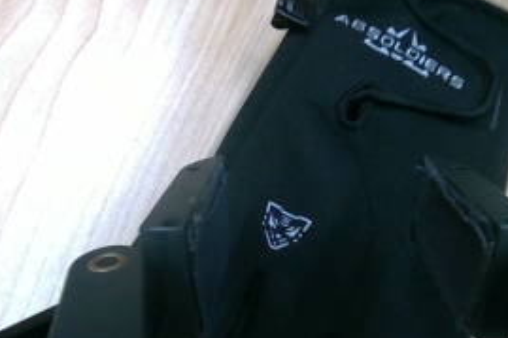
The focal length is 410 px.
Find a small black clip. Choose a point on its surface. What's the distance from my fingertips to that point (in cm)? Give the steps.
Where the fingertips would meet: pixel (314, 178), depth: about 10.8 cm
Small black clip: pixel (291, 10), depth: about 15.1 cm
Forward = object depth - fingertip depth = 15.1 - 10.8 = 4.3 cm
Right of the fingertips: about -0.7 cm
Down from the fingertips: about -6.4 cm
Distance = sqrt(forward^2 + right^2 + down^2) = sqrt(4.3^2 + (-0.7)^2 + (-6.4)^2) = 7.7 cm
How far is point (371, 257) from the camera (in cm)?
14.3
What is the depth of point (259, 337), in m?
0.14
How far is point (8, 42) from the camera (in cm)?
16.1
